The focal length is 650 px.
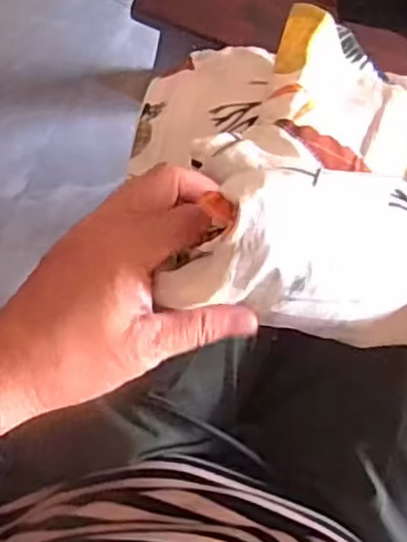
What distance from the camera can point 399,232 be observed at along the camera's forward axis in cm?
28.5

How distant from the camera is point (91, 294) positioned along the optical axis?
287mm

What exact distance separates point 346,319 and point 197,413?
143 mm

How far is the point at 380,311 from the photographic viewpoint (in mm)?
309

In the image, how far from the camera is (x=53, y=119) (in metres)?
0.98

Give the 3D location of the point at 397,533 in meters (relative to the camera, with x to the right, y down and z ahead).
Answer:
(0.113, 0.152, 0.425)

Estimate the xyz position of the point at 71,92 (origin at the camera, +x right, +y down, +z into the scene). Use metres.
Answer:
(-0.206, -0.278, 0.982)

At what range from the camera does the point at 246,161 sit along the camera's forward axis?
34.1 cm

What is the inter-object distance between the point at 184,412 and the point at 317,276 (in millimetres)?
165

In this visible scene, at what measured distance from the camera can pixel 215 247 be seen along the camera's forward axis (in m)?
0.27

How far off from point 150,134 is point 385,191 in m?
0.17

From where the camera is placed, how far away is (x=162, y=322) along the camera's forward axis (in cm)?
30.1

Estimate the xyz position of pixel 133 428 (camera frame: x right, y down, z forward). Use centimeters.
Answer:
(-4.2, 9.0, 40.1)

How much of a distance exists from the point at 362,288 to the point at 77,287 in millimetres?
124

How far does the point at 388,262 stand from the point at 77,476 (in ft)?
0.74

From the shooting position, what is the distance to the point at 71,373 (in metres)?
0.29

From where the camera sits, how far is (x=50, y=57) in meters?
0.95
